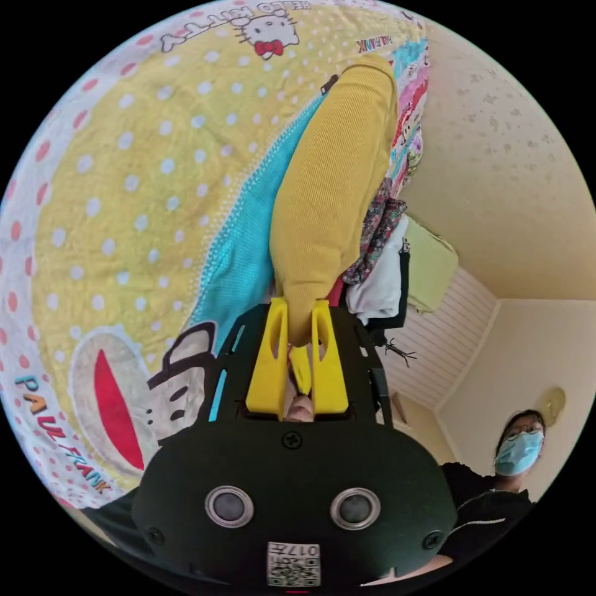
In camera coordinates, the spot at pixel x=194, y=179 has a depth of 0.101 meters.
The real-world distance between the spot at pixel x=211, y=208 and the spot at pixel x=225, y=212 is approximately 0.019 meters.
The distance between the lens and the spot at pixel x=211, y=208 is 0.131 meters.
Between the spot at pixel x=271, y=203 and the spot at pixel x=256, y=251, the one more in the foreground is the spot at pixel x=271, y=203.
